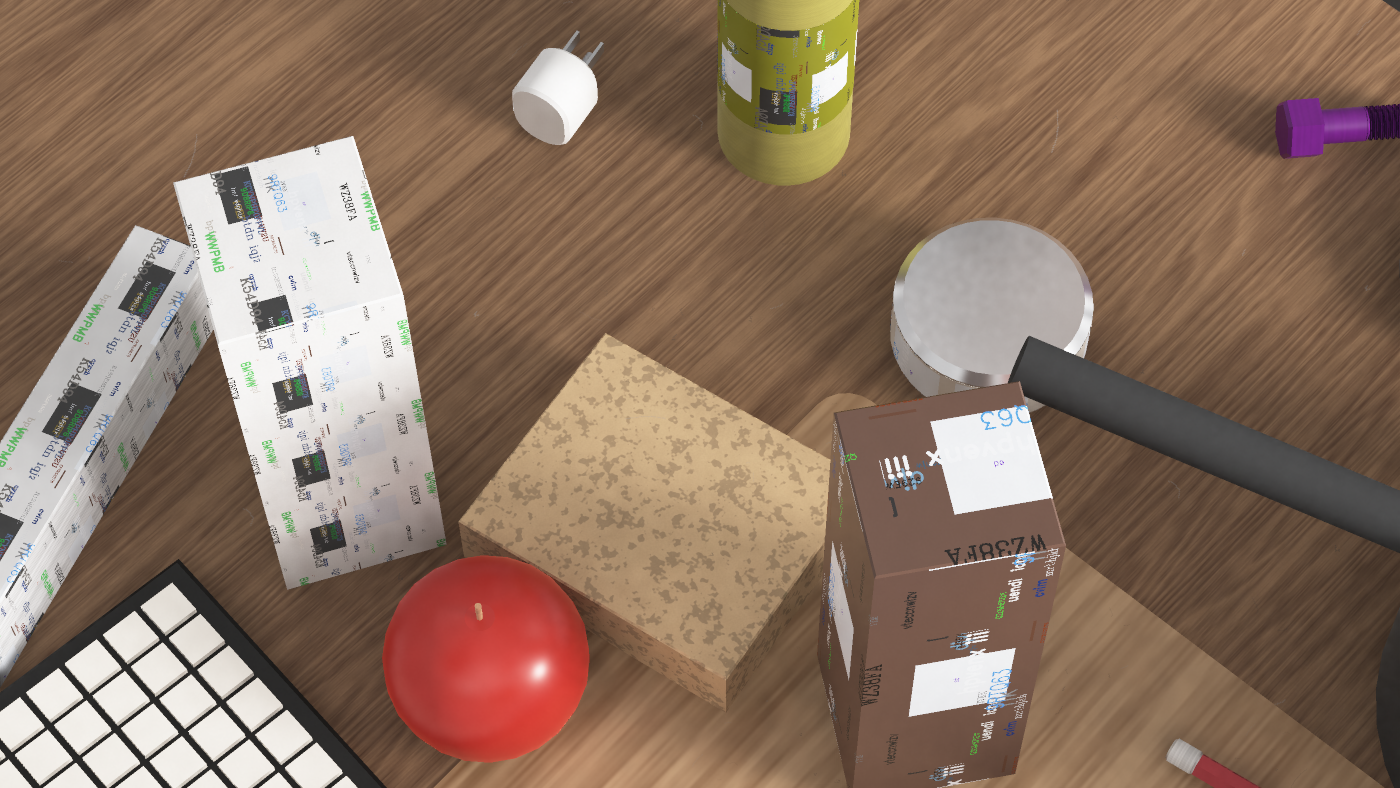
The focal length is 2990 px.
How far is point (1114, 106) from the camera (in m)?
1.36
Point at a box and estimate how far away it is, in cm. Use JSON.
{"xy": [316, 358], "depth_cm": 109.4}
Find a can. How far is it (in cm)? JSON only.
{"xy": [985, 304], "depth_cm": 126.5}
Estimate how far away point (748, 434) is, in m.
1.24
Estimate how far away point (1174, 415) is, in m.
1.12
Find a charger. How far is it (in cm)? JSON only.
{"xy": [557, 93], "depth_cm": 131.9}
